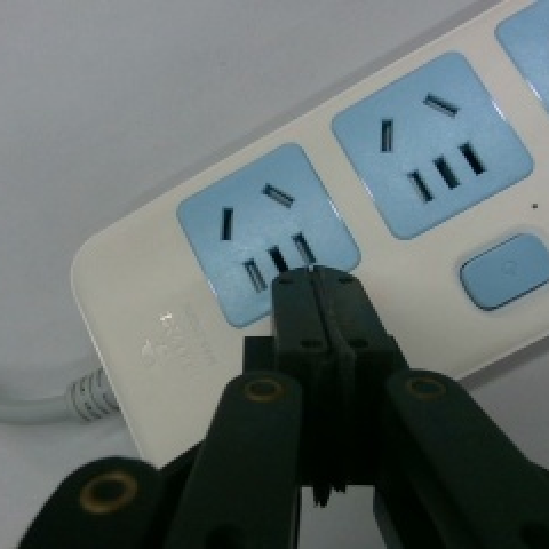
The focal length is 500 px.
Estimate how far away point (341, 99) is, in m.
0.12
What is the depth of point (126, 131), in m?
0.16
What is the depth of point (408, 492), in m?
0.07
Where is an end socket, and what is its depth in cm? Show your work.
Pixel: (268, 243)
Opposite edges: (202, 269), (329, 201)
Size in pixels = sqrt((329 - 202)**2 + (269 - 201)**2) = 144 px
Real size ~ 3.4 cm
Depth = focal length * real size / size in pixels = 500 * 3.4 / 144 = 11.8 cm
